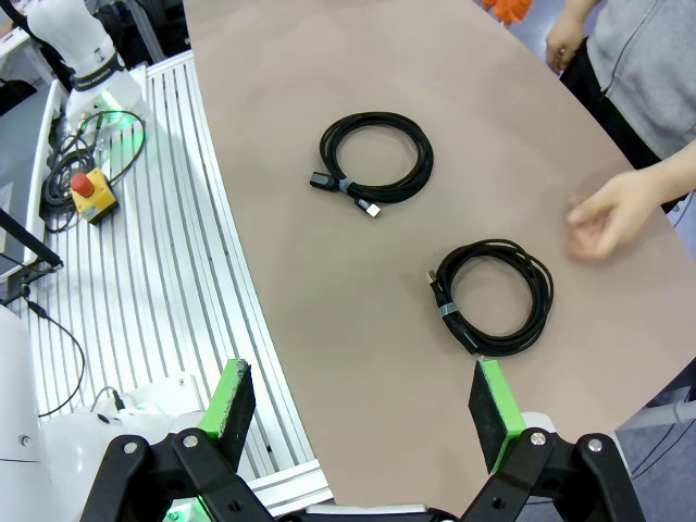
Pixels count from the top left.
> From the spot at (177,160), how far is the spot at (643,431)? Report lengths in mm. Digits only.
1693
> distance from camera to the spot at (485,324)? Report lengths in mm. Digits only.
418
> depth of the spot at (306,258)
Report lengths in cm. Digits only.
45.6
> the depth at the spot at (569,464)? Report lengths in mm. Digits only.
87
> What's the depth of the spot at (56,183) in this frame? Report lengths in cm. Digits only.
70.4
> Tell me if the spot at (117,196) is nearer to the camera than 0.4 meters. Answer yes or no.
No
